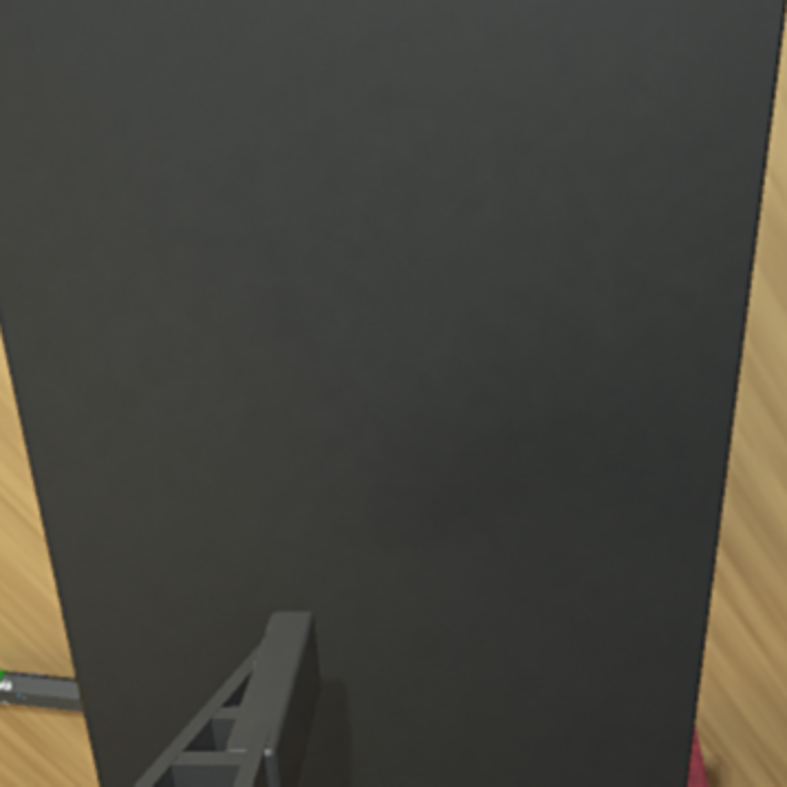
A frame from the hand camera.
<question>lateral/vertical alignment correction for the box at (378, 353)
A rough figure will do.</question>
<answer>3 centimeters to the left, then 4 centimeters up.</answer>
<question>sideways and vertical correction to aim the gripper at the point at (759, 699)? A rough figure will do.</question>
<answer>7 centimeters to the right, then 13 centimeters down.</answer>
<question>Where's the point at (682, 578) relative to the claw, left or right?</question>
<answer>Right.</answer>
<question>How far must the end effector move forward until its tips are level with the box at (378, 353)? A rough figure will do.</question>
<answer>Approximately 3 centimeters.</answer>
